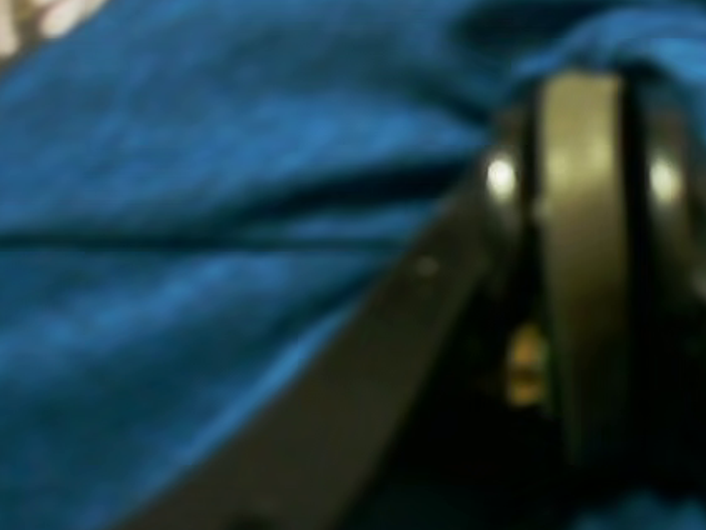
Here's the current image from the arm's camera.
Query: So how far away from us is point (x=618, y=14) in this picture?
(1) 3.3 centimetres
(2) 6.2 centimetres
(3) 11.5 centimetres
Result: (3)
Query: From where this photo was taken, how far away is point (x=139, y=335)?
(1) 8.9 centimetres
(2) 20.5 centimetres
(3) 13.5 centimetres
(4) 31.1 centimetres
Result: (3)
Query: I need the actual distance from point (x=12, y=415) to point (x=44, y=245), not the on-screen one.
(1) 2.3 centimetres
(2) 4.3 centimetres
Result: (1)
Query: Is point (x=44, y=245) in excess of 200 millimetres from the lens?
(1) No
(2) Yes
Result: (1)
